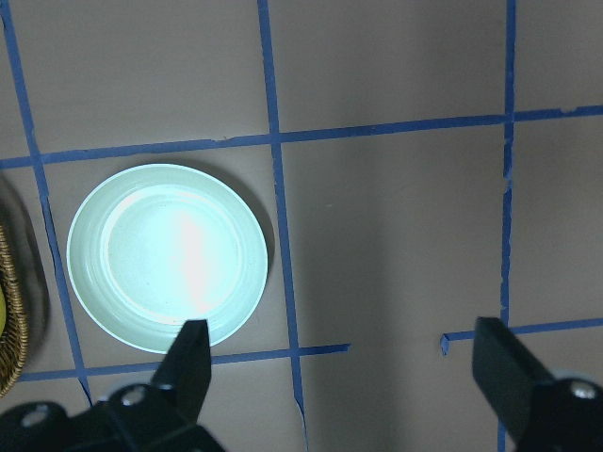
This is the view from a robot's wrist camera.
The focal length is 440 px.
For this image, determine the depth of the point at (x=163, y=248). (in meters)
0.454

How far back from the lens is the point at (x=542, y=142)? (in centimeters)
45.1

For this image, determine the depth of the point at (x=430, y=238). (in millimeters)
468

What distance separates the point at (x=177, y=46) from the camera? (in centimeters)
41.5

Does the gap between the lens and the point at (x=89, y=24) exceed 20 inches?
no

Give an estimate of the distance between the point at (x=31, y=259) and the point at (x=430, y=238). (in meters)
0.417

